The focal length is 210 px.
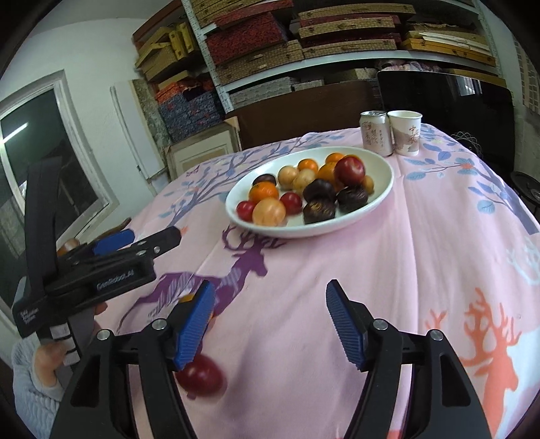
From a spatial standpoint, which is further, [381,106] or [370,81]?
[381,106]

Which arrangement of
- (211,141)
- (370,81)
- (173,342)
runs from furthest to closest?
(211,141) > (370,81) > (173,342)

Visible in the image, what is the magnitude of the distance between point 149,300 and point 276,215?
20.9cm

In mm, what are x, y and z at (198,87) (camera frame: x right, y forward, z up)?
(-573, 1269, 1115)

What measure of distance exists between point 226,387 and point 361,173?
26.8 centimetres

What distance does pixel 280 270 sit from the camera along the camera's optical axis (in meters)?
0.221

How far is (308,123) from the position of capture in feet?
3.453

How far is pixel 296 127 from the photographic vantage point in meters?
1.085

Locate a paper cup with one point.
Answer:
(407, 132)

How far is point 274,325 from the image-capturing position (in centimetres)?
17.1

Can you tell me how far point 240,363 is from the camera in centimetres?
14.8

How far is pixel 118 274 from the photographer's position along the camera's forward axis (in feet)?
0.322

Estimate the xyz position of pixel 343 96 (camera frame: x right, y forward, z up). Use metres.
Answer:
(0.387, 0.902, 0.724)

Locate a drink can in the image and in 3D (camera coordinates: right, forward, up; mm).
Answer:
(376, 132), at (201, 330, 187)

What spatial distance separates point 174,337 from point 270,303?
0.426 feet

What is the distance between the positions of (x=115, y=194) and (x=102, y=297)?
140.7 cm

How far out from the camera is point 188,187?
0.559 meters

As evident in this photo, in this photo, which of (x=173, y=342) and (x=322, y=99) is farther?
(x=322, y=99)

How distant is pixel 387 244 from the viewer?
197mm
